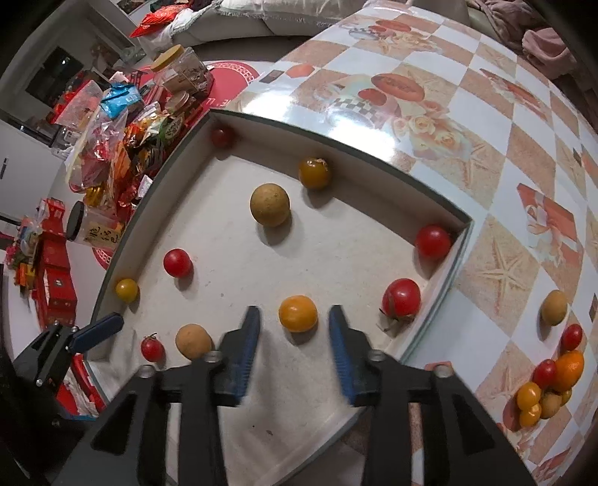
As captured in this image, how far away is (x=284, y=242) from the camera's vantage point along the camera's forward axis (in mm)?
151

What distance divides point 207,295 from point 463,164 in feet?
0.709

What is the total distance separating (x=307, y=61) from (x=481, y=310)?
28.7cm

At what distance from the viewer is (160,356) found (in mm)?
147

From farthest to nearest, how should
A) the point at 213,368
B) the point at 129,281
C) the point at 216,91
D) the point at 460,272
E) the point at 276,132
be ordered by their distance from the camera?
the point at 216,91 → the point at 129,281 → the point at 276,132 → the point at 460,272 → the point at 213,368

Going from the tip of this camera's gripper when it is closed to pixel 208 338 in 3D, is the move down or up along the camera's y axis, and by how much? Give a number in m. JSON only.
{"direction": "down", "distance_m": 0.019}

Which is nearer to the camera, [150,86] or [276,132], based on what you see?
[276,132]

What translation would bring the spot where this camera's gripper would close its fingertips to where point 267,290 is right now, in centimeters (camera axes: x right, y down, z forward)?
(-1.8, -1.4, 1.8)

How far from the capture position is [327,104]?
17.0 cm

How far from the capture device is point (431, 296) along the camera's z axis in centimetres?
10.3

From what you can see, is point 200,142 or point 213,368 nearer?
point 213,368

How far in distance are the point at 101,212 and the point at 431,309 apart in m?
0.643

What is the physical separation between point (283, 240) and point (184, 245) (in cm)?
8.5

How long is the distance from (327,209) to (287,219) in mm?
28

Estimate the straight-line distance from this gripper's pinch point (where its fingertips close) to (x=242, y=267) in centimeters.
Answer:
5.2

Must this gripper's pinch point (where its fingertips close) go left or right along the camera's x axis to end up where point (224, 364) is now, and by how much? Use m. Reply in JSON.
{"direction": "left", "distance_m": 0.027}

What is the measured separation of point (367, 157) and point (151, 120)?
0.613m

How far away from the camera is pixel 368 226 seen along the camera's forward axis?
139mm

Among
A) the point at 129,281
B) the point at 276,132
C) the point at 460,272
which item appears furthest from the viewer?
the point at 129,281

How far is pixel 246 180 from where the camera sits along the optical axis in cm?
17.0

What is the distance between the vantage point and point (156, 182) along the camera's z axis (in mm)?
158

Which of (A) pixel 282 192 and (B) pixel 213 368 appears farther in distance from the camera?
(A) pixel 282 192

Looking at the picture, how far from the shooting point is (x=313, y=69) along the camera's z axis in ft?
0.604

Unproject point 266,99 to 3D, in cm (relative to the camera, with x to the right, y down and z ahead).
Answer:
(-2.7, -15.5, 19.0)

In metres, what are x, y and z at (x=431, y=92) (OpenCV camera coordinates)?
(0.128, -0.151, 0.145)

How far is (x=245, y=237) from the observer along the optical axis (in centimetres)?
15.9

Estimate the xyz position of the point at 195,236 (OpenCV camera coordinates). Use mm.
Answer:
(-78, -15, 171)
